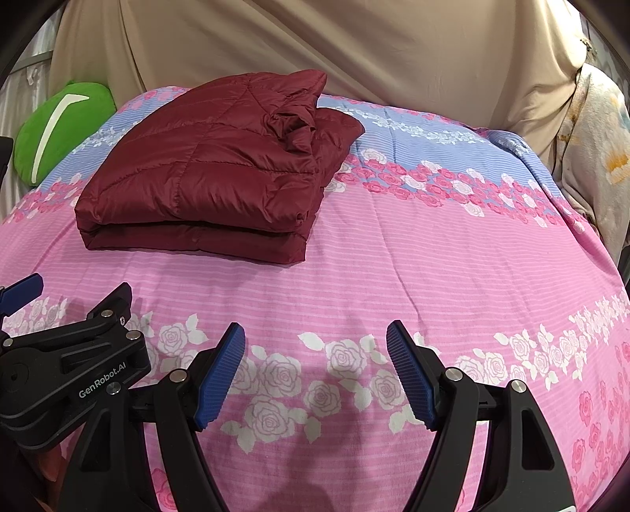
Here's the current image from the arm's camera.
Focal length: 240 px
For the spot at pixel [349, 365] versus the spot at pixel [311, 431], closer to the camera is the spot at pixel [311, 431].
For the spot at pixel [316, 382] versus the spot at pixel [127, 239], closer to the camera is the spot at pixel [316, 382].
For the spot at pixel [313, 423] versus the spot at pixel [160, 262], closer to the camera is the spot at pixel [313, 423].
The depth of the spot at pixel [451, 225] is 22.5 cm.
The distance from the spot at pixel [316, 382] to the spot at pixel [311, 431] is 2.6 cm.
